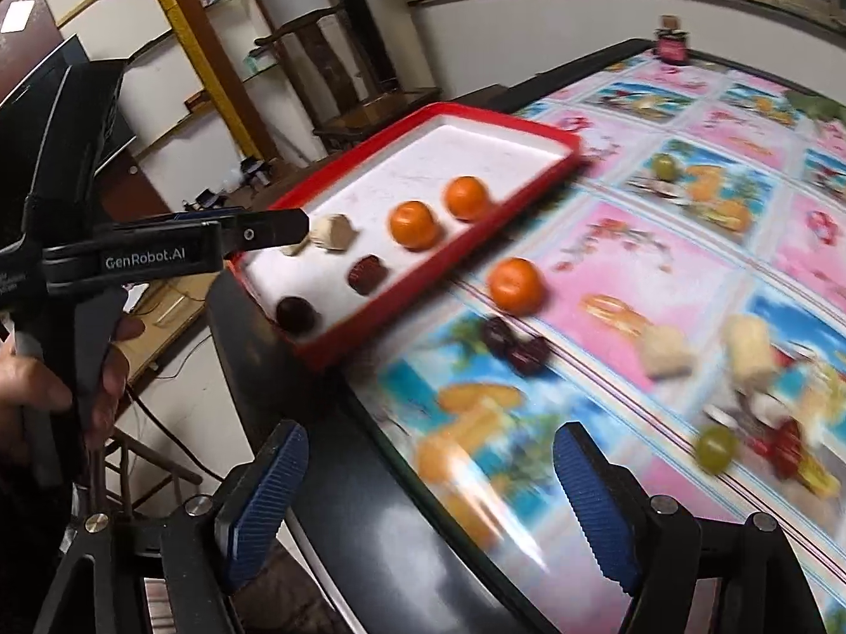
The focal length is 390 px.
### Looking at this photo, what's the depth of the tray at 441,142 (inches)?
Roughly 16.0 inches.

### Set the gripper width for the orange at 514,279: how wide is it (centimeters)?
Roughly 3.2 centimeters.

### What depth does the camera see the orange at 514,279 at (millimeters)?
Roughly 227 millimeters.

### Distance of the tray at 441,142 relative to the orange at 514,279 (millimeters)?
Roughly 255 millimeters.

